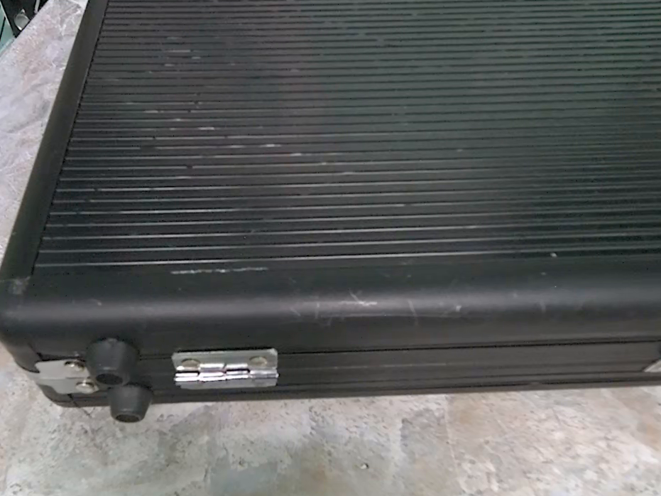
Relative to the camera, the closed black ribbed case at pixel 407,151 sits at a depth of 18.7 centimeters.
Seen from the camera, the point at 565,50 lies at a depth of 23.5 centimeters.
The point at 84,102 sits 19.2 centimeters from the camera.
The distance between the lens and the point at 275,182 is 17.1 centimeters.
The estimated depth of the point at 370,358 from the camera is 15.9 centimeters.
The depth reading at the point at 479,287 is 15.2 centimeters.
